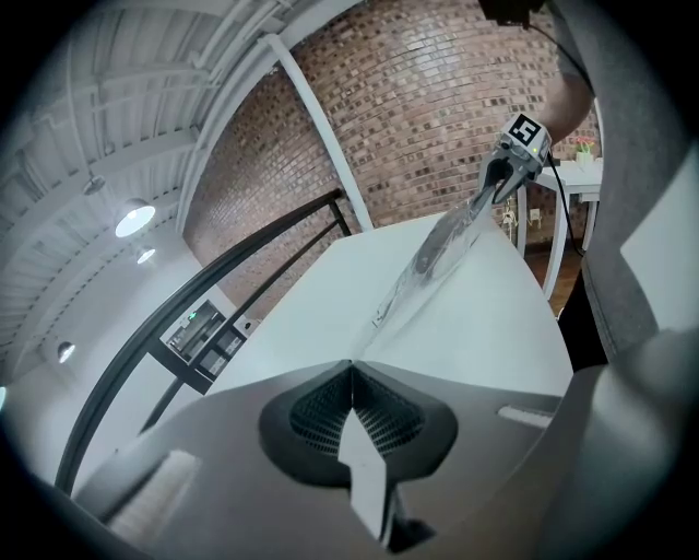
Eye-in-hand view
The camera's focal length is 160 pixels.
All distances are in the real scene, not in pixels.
the spot at pixel <308, 187> → the spot at pixel <206, 185> length: 7.0 ft.
depth reading for the spot at pixel <330, 306>: 1.2 ft.
viewer distance to the spot at pixel <363, 166>: 3.9 ft.
measured depth of the spot at pixel <308, 187>: 4.9 ft.
farther one between the spot at pixel <301, 266> and the spot at pixel <233, 342>: The spot at pixel <233, 342>.
the spot at pixel <206, 185> distance to camera: 6.6 ft.
the spot at pixel <363, 166> distance from the spot at pixel <330, 306>: 4.3 ft.
